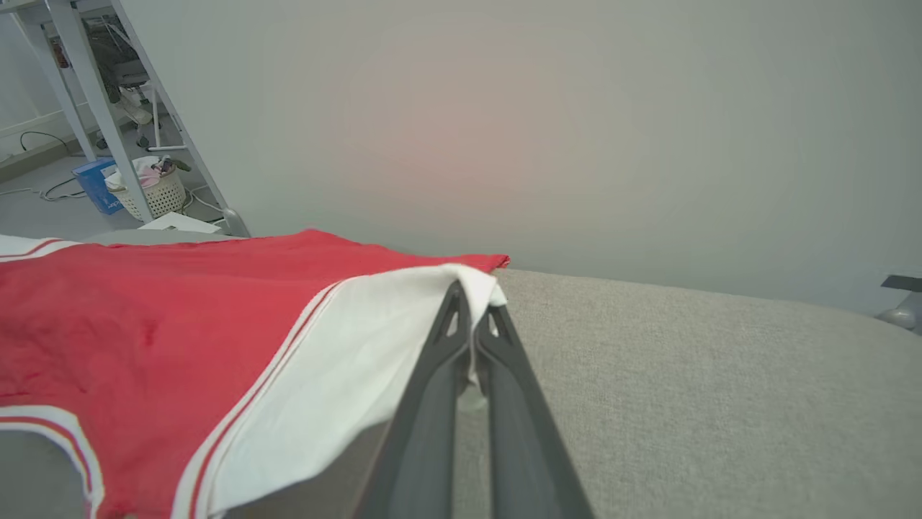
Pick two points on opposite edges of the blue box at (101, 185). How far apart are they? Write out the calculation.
True size ≈ 21.7 cm
Endpoints: (91, 162), (113, 212)
Size in the image = √((113 - 91)² + (212 - 162)²) = 55 px
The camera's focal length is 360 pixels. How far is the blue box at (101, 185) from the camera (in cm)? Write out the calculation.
Depth = focal length · true size / size in the image = 360 · 21.7 / 55 = 142.0 cm
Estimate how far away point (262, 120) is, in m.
0.60
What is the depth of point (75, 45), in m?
0.85
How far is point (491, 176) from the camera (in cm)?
51.3
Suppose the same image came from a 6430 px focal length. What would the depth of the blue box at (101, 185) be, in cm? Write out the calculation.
Depth = focal length · true size / size in the image = 6430 · 21.7 / 55 = 2536.9 cm
